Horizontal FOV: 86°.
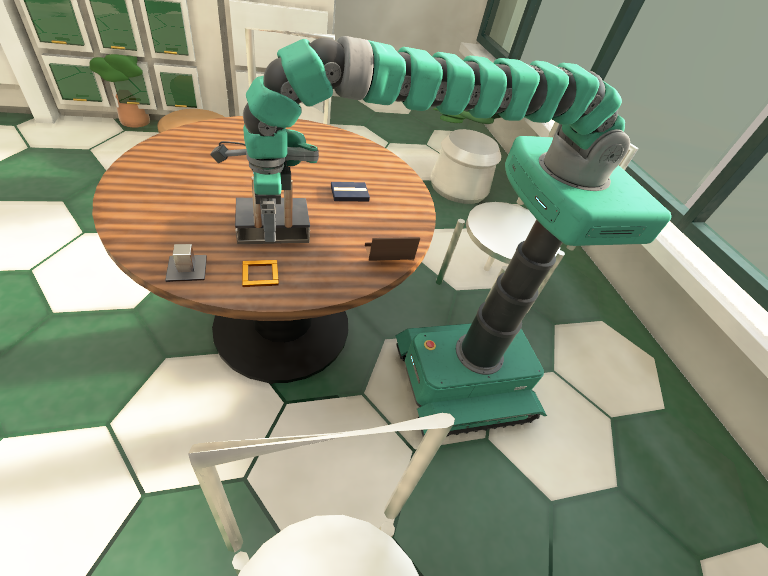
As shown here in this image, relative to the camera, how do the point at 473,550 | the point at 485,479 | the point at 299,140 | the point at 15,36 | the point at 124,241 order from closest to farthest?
the point at 299,140
the point at 124,241
the point at 473,550
the point at 485,479
the point at 15,36

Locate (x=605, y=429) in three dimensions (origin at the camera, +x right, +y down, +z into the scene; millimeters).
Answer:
(961, 614, 1788)

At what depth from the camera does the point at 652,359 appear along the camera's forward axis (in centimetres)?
211.9

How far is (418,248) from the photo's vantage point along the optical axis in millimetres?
1264

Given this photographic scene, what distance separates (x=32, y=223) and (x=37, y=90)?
1.087m

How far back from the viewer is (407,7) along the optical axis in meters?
3.575

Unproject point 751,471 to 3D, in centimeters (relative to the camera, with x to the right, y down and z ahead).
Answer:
(158.0, 78.9, 177.1)

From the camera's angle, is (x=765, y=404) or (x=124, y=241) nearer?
(x=124, y=241)

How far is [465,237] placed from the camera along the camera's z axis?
2578 mm

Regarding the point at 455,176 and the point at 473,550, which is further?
the point at 455,176

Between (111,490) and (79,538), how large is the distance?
0.140 meters

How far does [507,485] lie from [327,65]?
152.2cm

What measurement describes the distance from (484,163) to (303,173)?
1560 mm

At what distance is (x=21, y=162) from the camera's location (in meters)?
2.381

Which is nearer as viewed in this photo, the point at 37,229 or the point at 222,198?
the point at 222,198

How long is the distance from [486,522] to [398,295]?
1084mm

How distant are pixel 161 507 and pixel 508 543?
3.799 ft

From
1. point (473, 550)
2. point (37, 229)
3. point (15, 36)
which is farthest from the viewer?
point (15, 36)

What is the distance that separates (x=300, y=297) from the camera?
105.2 cm

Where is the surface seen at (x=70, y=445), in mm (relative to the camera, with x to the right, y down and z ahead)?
(-1068, 536, 1403)

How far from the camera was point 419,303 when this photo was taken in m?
2.124

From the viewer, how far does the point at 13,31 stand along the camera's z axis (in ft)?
7.615

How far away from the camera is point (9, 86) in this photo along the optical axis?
100.57 inches
